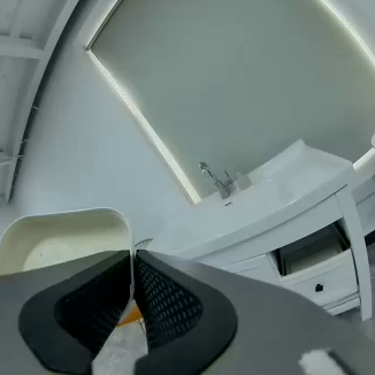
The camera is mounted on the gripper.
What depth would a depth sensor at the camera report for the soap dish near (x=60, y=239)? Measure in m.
Around 0.12 metres
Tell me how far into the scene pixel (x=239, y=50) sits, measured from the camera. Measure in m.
Around 0.90 metres
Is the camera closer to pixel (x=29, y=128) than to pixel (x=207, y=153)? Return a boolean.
False
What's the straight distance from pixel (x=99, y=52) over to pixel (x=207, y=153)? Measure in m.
Around 1.30 metres
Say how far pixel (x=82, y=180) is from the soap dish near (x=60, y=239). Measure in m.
Around 1.68 metres
